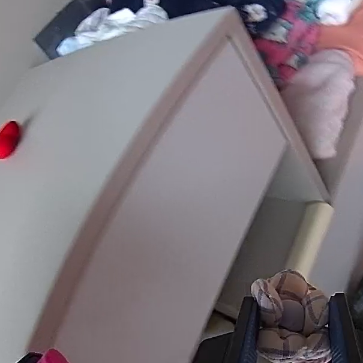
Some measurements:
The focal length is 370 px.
Is the surface at (263,118) nearer to the point the photo was taken from than the small knotted checked cloth ball at (290,315)?
No

Work out which of the surface at (220,65) and the surface at (37,30) is closer to the camera.
The surface at (220,65)

The surface at (131,267) nearer to the lens than the surface at (194,283)?
Yes

I wonder if the surface at (185,32) is further away from the camera than the surface at (123,203).
Yes

